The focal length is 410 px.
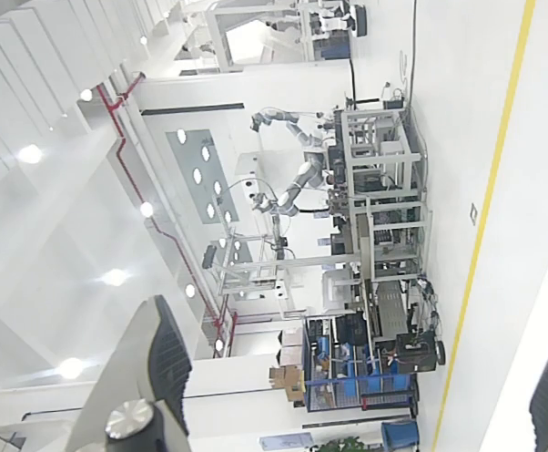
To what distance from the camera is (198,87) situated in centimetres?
675.6

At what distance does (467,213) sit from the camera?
2761 millimetres

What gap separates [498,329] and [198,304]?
6.043 meters

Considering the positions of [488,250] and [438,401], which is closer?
[488,250]

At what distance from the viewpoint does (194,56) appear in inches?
283.59

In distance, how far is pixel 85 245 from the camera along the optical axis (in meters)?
5.916

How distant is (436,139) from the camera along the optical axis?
3.496 meters

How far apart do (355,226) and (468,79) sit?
6.073 feet

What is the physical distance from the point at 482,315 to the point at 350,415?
3602 millimetres

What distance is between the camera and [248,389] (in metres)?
6.032

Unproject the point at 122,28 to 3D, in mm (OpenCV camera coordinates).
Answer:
(-1679, -2295, 5680)

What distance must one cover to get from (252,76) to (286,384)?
453.3cm

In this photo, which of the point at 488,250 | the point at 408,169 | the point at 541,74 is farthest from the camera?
the point at 408,169

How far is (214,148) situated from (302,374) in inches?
151.56

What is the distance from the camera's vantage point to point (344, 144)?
4093 mm

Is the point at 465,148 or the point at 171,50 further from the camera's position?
the point at 171,50

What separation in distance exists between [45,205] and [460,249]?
4.396m

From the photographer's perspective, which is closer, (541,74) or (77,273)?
(541,74)

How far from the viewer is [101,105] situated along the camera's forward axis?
633.7cm

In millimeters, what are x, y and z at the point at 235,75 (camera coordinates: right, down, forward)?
(-462, -2185, 6570)

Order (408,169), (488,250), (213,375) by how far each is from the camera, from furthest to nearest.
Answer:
(213,375), (408,169), (488,250)

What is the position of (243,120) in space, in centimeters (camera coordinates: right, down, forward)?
(-36.7, -158.3, 677.2)

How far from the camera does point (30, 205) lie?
16.732 feet
